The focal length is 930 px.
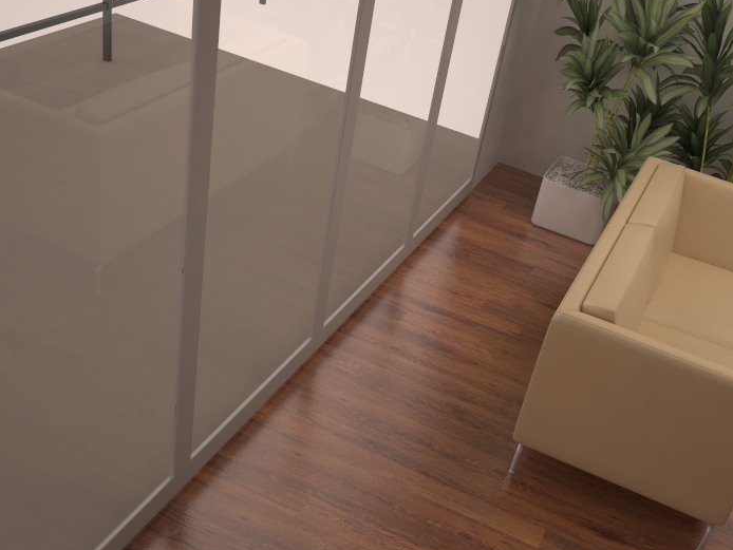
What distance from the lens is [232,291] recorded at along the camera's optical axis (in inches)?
126

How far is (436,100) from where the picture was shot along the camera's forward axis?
4.51 meters

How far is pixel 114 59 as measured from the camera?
2193 millimetres

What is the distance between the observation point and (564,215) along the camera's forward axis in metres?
5.51

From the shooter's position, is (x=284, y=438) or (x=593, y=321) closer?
(x=593, y=321)

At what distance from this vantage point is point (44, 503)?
260 cm

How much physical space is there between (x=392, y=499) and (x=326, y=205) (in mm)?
1177

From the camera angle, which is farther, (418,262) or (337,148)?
(418,262)

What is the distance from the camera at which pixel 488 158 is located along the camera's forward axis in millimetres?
6005

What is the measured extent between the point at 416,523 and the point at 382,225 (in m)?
1.55

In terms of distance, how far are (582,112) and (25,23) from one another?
4.54 m

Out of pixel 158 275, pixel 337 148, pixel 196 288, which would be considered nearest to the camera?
pixel 158 275

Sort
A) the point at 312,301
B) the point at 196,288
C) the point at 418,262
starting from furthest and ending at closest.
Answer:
the point at 418,262
the point at 312,301
the point at 196,288

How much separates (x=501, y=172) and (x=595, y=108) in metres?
1.18

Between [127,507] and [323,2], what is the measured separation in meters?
1.76

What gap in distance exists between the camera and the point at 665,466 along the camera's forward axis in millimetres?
3399

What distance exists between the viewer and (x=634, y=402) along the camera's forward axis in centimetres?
334

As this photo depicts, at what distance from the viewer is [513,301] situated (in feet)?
15.9

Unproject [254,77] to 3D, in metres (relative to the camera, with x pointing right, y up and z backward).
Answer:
(-0.33, 0.58, -2.82)

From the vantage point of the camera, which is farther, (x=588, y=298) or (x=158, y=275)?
(x=588, y=298)

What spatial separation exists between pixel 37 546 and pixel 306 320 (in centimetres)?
160

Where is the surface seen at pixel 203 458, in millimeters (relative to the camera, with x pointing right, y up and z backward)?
(-606, -684, -3476)

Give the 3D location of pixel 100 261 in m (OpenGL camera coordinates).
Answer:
(-0.68, 0.03, -2.43)
